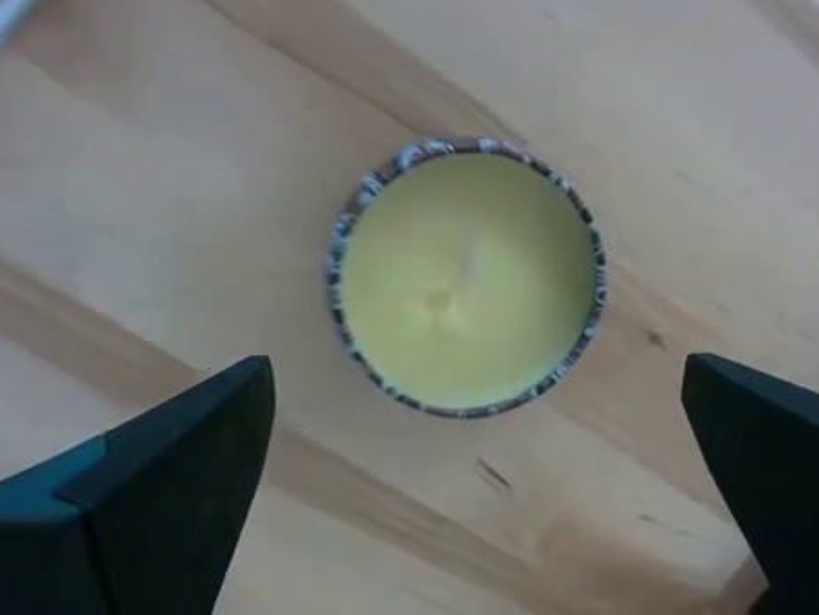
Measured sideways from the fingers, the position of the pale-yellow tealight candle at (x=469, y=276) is 0.003m to the left.
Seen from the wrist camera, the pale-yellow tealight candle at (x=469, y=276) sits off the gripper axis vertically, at 0.012m up.
